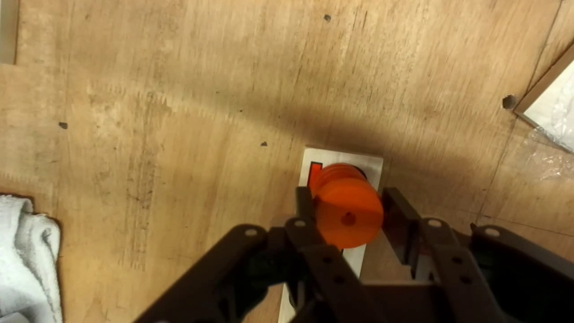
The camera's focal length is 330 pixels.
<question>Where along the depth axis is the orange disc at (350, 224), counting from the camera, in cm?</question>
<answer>16.3 cm.</answer>
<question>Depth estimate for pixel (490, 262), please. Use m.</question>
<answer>0.114 m.</answer>
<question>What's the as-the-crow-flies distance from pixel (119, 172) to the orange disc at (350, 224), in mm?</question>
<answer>173 mm.</answer>
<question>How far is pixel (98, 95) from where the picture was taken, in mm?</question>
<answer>227 mm.</answer>
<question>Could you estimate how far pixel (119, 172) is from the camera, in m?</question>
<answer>0.239 m.</answer>
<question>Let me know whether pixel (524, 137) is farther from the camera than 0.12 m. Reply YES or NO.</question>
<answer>YES.</answer>
